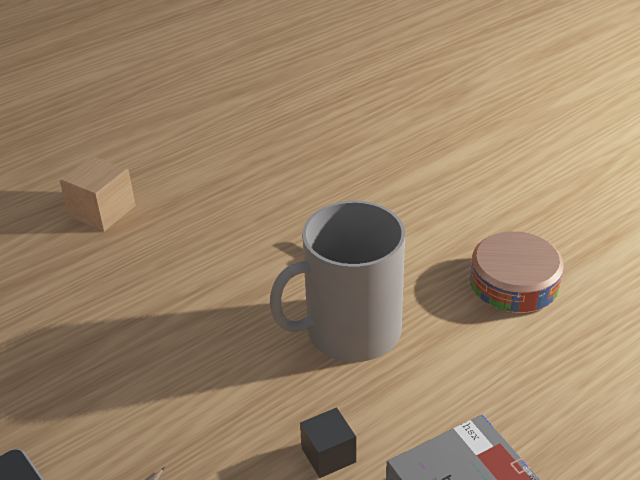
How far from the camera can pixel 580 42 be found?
1265 millimetres

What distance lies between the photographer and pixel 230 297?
35.79 inches

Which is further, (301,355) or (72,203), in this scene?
(72,203)

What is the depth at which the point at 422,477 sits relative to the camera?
70.1 cm

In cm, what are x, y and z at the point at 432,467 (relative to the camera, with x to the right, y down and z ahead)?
(8.4, 17.0, 70.7)

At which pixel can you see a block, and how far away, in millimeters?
[328, 442], 734 millimeters

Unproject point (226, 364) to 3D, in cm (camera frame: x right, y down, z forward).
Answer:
(-8.3, 11.1, 84.3)

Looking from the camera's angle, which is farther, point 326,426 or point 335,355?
point 335,355

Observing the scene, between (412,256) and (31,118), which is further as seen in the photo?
(31,118)

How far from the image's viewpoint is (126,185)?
1.00 m

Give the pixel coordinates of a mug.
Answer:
(349,293)

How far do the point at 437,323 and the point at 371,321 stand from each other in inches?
3.57

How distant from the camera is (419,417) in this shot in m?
0.79

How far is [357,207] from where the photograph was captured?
83.4 centimetres

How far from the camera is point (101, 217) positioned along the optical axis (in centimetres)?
97.7

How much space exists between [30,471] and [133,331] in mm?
171

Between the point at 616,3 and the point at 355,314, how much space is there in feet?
2.56

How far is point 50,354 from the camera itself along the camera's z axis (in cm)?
85.9

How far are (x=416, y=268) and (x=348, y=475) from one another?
253 millimetres
